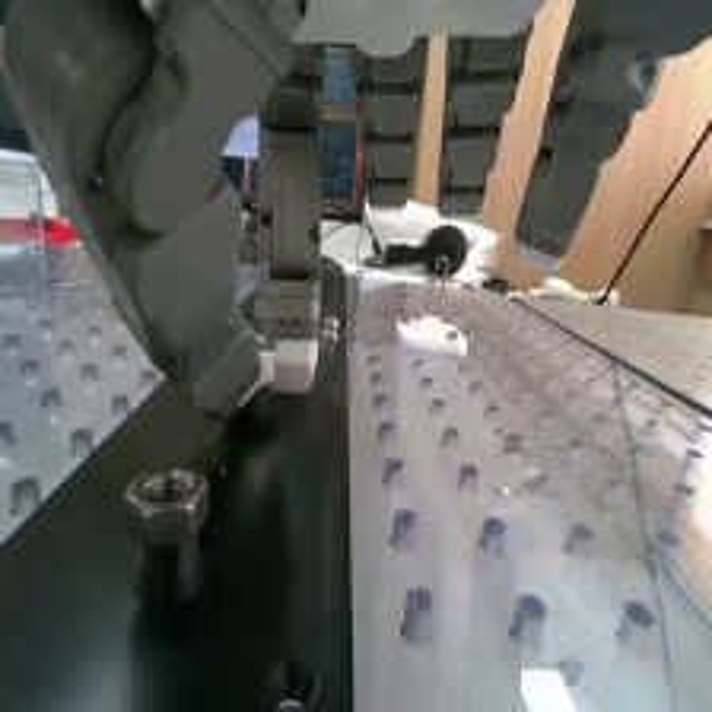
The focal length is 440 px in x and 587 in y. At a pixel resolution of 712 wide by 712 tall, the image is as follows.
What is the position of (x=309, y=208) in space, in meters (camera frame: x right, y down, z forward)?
(-0.019, -0.040, 0.160)

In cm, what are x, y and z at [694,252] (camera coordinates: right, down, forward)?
(216.6, -49.8, 280.1)

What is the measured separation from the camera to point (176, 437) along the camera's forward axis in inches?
4.91

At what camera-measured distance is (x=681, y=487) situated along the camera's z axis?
14.6cm

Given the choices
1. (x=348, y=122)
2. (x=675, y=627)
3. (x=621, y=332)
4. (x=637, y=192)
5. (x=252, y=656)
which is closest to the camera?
(x=252, y=656)

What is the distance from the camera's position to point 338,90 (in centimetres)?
105.4

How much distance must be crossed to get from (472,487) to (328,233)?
1.098 meters

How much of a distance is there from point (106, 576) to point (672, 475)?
17.4 cm

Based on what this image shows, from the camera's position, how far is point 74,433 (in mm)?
134

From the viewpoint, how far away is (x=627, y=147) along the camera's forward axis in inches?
104.58

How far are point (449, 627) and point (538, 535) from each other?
0.136 ft

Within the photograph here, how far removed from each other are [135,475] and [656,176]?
3337mm

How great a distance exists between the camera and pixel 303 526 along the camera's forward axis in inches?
3.85

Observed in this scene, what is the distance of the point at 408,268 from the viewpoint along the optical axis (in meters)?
1.105

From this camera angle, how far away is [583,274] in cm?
277.1

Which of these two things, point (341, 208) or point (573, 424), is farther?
point (341, 208)

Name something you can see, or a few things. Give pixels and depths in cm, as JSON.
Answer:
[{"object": "hex nut", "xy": [166, 500], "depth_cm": 7.9}]
